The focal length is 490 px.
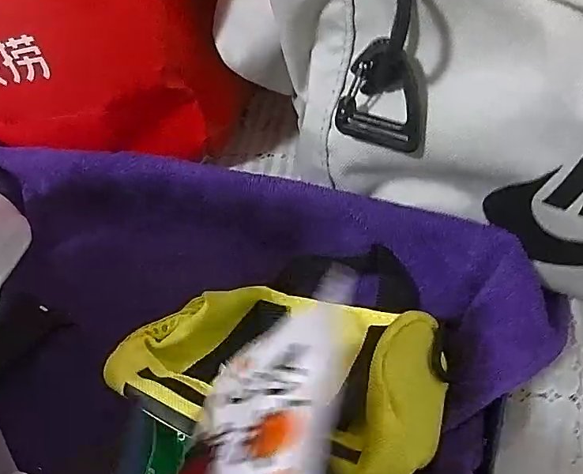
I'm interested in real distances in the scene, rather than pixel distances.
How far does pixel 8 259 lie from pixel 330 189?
0.544ft

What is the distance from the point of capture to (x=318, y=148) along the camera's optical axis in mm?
195

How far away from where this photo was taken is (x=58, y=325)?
8.07 inches

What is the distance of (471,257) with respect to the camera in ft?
0.582

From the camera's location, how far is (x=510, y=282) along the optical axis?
0.165 meters

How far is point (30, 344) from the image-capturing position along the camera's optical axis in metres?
0.196

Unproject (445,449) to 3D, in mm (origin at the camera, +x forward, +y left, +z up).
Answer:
(136, -50, -64)

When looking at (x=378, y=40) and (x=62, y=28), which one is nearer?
(x=378, y=40)

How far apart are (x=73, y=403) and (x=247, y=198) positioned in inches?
4.54

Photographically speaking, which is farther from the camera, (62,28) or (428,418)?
(62,28)

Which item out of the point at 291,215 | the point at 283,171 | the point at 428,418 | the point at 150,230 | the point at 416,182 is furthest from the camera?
the point at 283,171

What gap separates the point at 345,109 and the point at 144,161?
0.102m

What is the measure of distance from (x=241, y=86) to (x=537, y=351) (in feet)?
0.667

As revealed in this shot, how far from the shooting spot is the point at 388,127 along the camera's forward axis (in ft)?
0.546

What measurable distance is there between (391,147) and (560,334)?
0.334 feet

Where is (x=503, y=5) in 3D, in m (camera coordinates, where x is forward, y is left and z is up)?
(0.126, -0.067, 0.071)

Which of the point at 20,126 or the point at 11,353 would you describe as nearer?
the point at 11,353

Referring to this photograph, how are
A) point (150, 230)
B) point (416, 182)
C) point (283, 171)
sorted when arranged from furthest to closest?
point (283, 171) → point (150, 230) → point (416, 182)

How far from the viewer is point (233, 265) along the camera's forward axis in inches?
8.47

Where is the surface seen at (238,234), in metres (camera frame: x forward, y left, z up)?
(0.218, 0.024, 0.001)

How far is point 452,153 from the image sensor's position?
0.160 m

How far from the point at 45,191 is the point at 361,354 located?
194 millimetres

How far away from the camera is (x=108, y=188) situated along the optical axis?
0.229 metres
